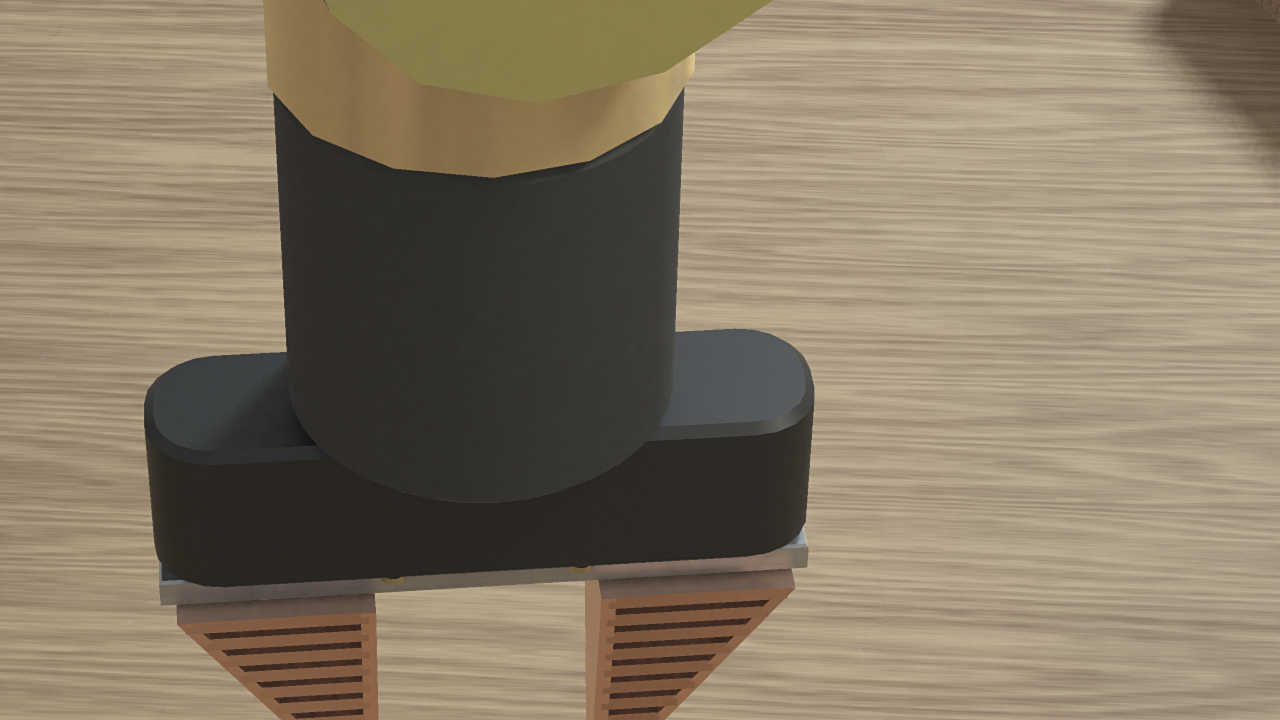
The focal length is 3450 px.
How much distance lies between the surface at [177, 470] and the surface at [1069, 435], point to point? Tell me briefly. About 0.67 m.
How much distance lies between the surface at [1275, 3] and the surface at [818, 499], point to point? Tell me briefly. About 0.35 m.
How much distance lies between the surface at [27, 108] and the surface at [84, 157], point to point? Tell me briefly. About 0.04 m.
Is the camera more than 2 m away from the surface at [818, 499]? Nope.
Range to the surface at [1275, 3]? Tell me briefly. The camera is 1.41 m from the surface at [1275, 3].
